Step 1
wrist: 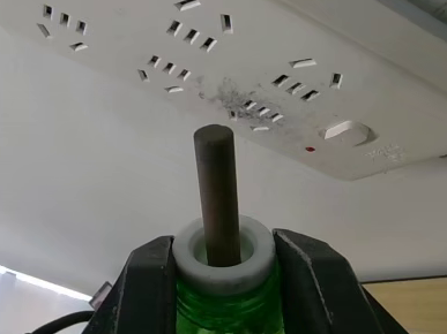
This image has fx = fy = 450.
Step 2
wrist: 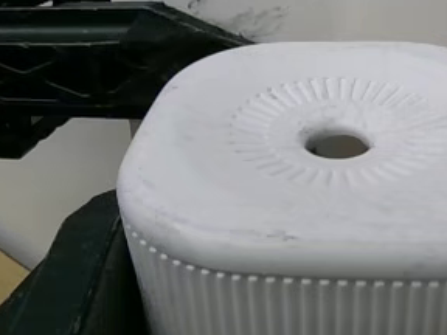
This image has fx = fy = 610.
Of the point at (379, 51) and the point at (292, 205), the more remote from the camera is the point at (379, 51).
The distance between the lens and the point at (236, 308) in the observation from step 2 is 6.7 cm.
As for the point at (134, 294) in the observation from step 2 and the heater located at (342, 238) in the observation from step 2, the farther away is the point at (134, 294) in the observation from step 2.
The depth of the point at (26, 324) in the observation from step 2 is 6.7 cm.
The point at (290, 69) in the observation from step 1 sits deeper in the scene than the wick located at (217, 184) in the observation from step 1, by 8.3 cm.
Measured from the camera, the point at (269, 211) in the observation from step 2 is 6.6 cm away.
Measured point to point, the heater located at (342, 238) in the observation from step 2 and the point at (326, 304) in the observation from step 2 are 0.7 cm apart.
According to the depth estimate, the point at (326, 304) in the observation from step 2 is 6.4 cm from the camera.
